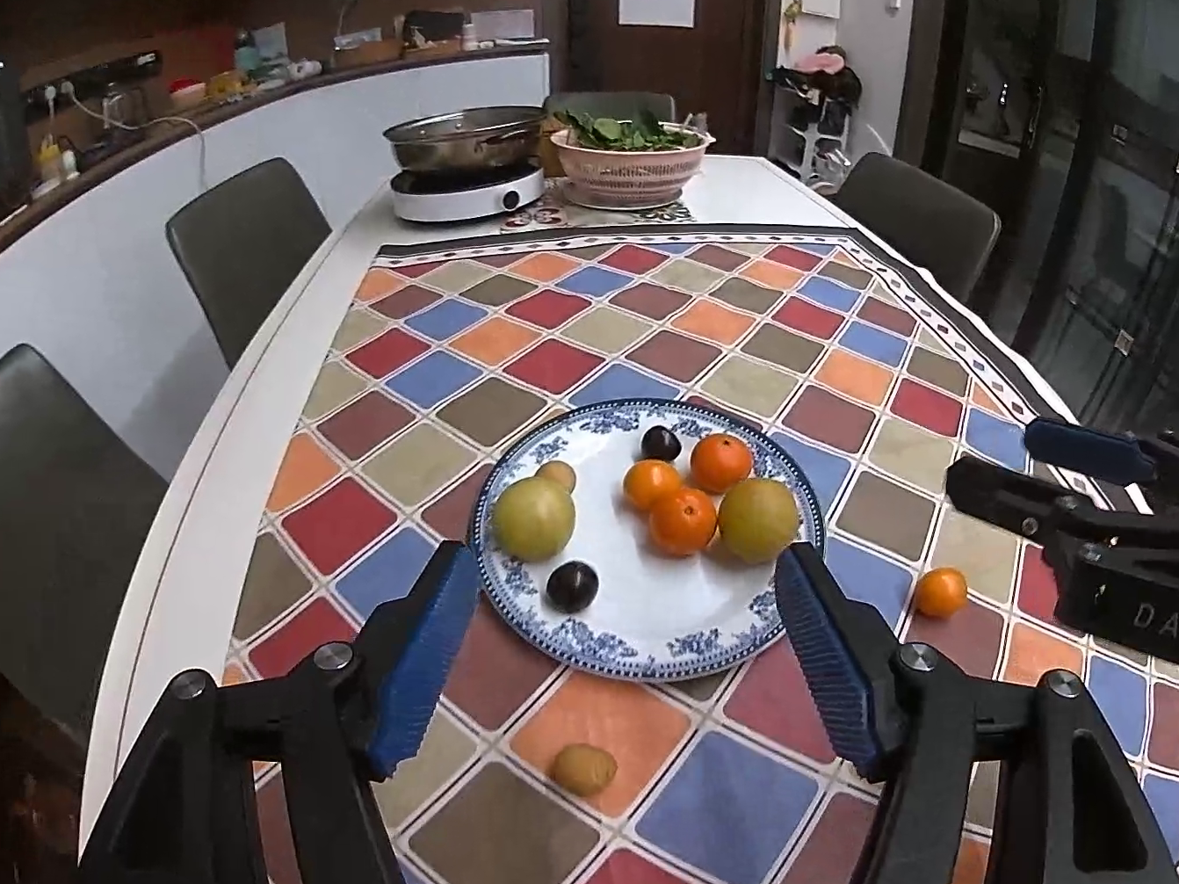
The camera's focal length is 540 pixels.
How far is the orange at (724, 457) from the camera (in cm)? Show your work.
Actual size ≈ 4.1 cm
Endpoints: (693, 478), (745, 444)
Apparent size = √((745 − 693)² + (478 − 444)²) = 62 px
Distance = focal length × actual size / apparent size = 540 × 4.1 / 62 = 35.7 cm
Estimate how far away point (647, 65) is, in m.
2.02
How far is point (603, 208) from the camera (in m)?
0.79
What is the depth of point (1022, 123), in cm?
191.7
